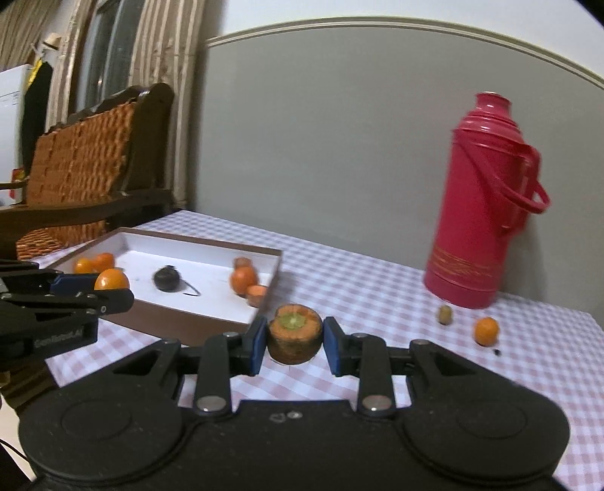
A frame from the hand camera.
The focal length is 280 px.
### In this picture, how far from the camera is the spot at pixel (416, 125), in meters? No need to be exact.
~0.51 meters

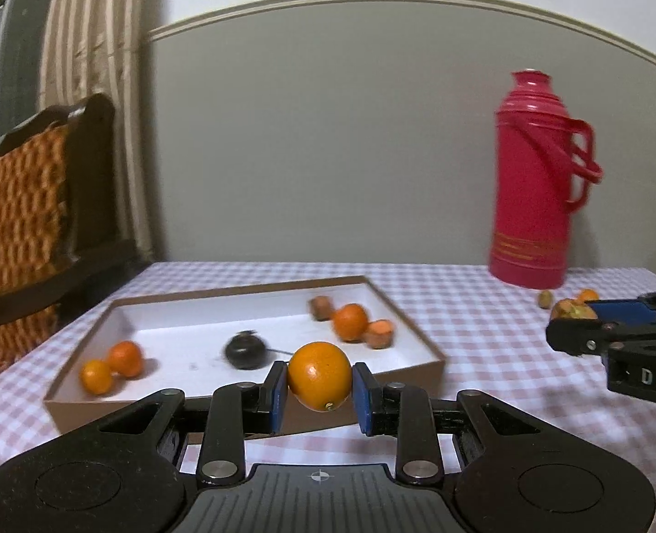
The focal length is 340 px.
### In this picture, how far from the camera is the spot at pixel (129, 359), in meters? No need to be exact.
~0.28 meters

